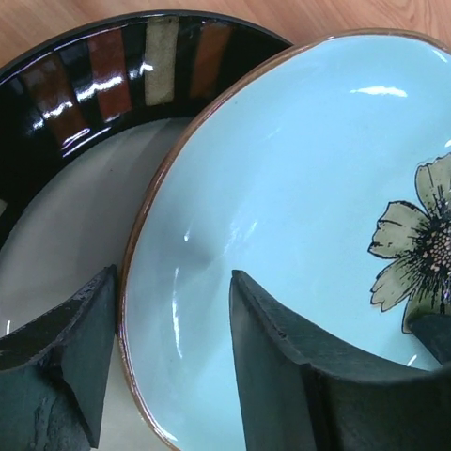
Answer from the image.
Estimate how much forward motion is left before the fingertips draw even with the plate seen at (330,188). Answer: 3.7 centimeters
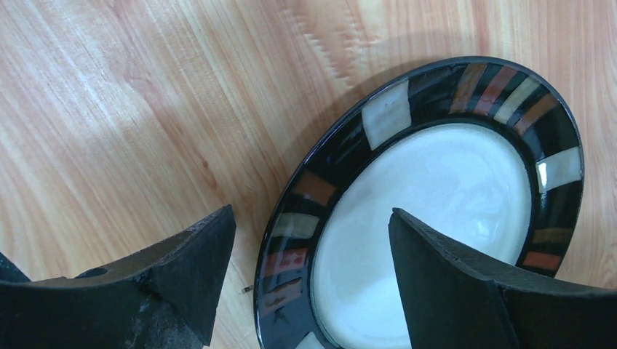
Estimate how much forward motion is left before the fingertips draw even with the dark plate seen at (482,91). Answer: 5.4 centimeters
